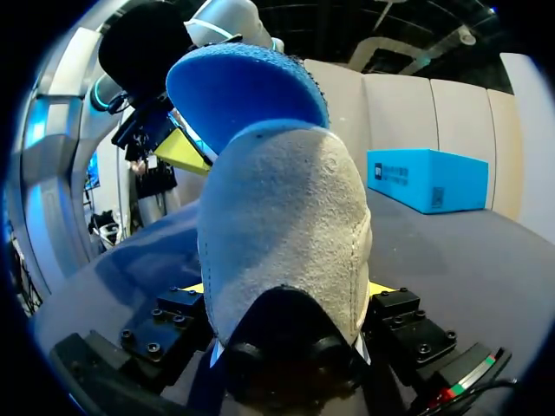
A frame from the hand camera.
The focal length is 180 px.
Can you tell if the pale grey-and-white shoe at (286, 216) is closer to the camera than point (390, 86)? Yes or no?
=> yes
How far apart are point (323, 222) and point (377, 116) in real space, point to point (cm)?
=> 205
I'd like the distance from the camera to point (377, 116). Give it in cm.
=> 158
